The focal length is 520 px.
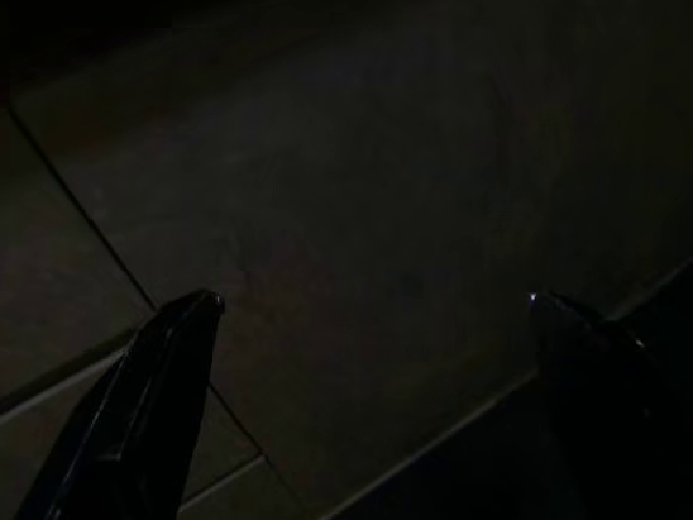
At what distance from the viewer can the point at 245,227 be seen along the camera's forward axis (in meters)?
0.370

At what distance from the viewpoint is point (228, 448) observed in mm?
532

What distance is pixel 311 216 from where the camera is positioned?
39.7 cm

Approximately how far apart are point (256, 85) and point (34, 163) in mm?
130

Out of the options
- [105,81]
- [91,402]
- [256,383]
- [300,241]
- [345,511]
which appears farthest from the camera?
[345,511]

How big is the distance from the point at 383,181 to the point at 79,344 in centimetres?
25.5

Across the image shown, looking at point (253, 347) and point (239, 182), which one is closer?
point (239, 182)

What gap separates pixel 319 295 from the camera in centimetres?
45.8

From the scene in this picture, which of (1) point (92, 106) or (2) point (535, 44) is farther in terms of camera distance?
(2) point (535, 44)

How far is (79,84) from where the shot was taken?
258 millimetres

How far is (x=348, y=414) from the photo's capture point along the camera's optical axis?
618mm

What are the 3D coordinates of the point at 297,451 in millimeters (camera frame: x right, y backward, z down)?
(-57, -608, 223)

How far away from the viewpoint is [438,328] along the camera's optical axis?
1.982 feet

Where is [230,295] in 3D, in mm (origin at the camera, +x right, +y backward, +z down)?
(-90, -402, 27)

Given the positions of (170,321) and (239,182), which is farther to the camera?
(239,182)

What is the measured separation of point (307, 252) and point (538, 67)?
24.8cm

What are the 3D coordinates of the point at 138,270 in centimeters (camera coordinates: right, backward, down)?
(-14.0, -34.4, 0.7)

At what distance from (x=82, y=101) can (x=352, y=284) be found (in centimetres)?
27.2

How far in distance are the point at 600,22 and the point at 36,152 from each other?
0.444 m

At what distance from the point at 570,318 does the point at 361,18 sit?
27.8cm

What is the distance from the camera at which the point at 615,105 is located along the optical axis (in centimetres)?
52.4

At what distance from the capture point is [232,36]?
0.283 metres

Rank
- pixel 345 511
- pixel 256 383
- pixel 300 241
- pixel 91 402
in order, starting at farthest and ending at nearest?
pixel 345 511
pixel 256 383
pixel 300 241
pixel 91 402
